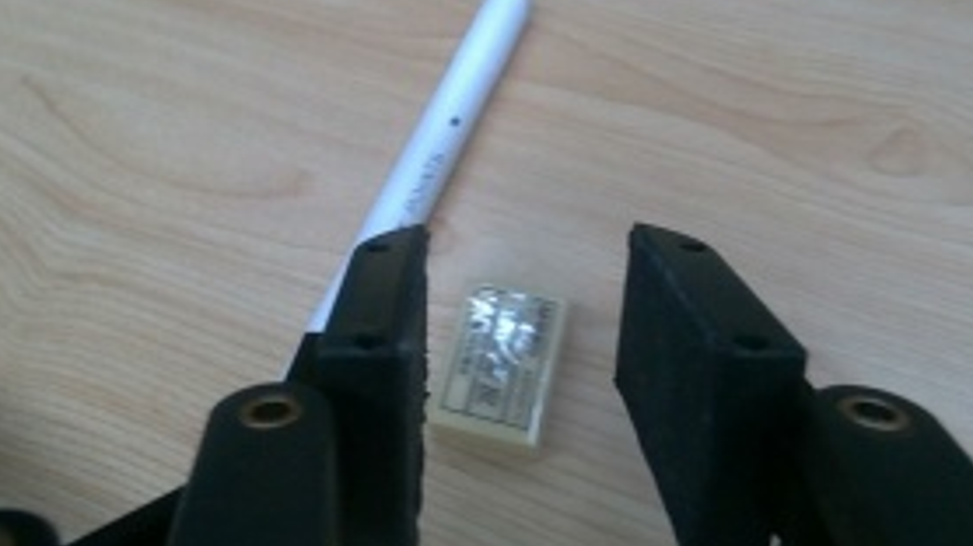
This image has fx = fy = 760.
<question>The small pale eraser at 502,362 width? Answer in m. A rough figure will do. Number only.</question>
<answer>0.02</answer>
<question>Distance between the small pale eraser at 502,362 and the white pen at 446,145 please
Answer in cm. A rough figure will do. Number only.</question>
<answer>6</answer>
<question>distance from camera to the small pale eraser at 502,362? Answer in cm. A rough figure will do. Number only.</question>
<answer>15</answer>
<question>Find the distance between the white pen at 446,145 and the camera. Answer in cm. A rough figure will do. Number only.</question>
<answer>18</answer>
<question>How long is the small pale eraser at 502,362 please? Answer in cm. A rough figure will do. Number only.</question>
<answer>3</answer>
